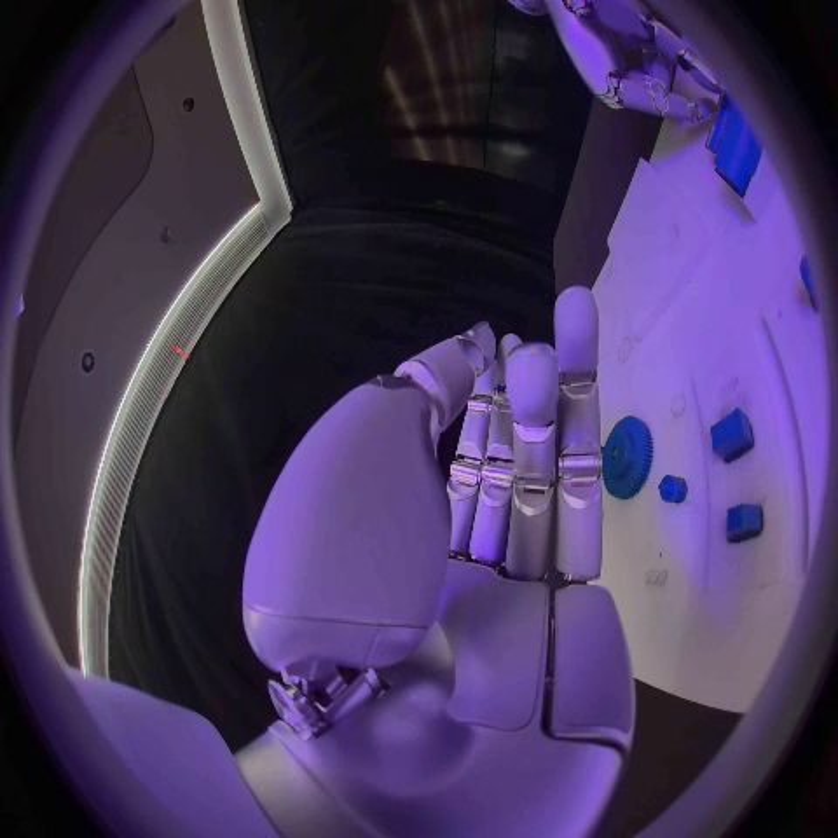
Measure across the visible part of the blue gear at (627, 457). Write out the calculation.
Real size: about 5.8 cm
Edges: (627, 416), (627, 498)
Size in the image = 498 - 416 = 82 px
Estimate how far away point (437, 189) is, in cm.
102.6
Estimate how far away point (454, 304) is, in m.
0.837
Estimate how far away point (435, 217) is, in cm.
106.4
